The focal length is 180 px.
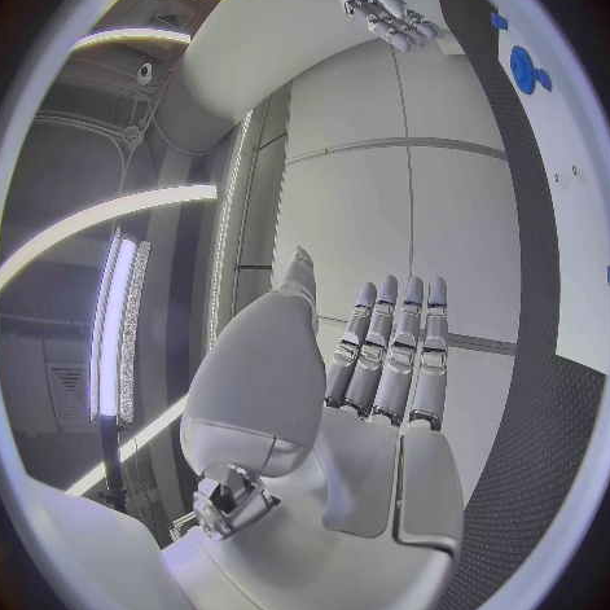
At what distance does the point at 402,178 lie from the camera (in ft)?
2.58

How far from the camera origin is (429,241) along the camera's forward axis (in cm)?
74.2

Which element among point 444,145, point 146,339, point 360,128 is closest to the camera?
point 444,145

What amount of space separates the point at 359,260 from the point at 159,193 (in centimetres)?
149.1

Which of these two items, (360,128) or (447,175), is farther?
(360,128)

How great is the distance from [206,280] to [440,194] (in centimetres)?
193.9

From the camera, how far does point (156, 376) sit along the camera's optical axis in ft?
5.36

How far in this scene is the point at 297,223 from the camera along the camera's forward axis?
116.6 cm

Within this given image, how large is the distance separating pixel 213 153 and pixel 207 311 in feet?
5.03

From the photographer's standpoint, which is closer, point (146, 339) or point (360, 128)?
point (360, 128)

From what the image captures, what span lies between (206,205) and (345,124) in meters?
1.54

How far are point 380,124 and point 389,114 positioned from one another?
0.274ft

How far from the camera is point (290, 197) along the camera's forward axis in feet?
3.90

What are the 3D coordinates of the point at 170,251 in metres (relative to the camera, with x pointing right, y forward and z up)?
(-1.494, 1.614, 0.469)

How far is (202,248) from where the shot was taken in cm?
168.0

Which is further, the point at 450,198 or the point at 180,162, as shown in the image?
the point at 180,162

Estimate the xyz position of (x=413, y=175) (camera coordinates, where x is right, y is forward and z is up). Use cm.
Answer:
(57.9, 74.9, 55.3)

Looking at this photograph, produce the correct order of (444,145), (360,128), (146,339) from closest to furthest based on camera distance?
(444,145) → (360,128) → (146,339)

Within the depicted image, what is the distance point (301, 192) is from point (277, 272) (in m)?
0.48

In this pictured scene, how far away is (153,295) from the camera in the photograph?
1516 mm

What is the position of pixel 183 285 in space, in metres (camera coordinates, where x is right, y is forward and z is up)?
(-1.365, 1.726, 0.173)

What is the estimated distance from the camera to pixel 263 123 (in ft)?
6.33

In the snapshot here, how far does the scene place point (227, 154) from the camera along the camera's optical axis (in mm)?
1506
